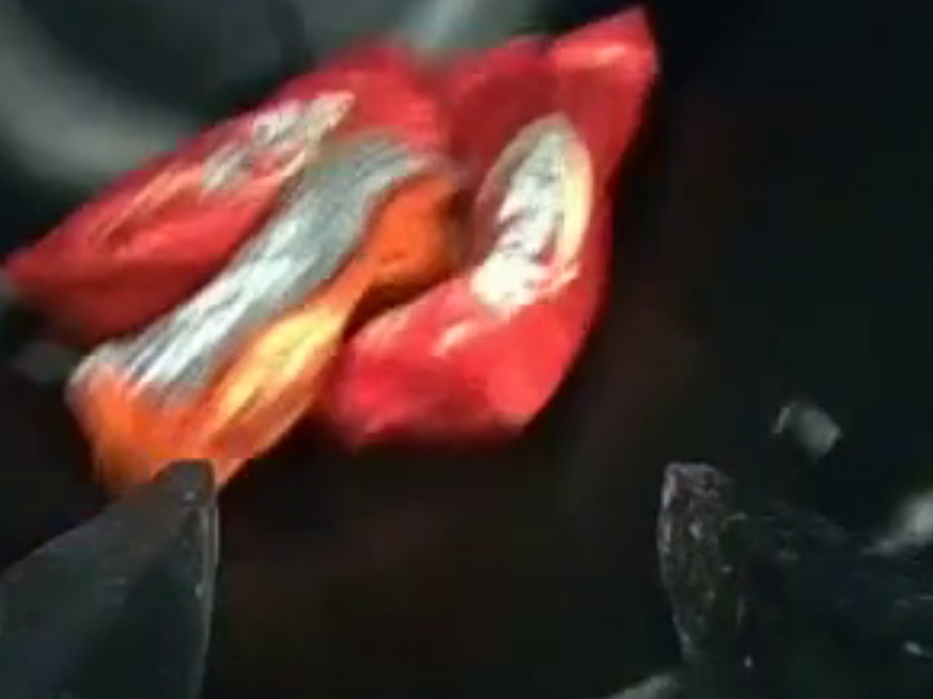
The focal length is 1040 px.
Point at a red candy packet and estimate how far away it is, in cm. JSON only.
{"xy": [129, 254], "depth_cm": 15.5}
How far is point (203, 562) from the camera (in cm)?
9.5
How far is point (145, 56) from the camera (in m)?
0.175
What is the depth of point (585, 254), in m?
0.145
